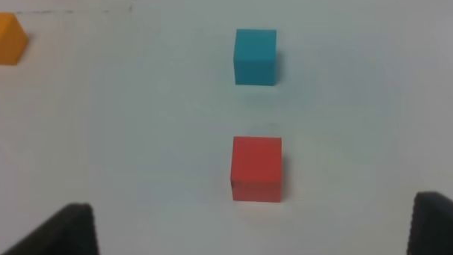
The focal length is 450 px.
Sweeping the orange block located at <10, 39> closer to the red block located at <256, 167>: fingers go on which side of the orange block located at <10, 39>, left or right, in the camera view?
left
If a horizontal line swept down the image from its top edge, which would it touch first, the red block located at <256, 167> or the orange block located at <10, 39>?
the orange block
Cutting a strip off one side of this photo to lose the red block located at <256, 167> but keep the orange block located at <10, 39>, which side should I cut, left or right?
right
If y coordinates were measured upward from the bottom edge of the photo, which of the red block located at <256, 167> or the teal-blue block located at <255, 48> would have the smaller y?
the red block
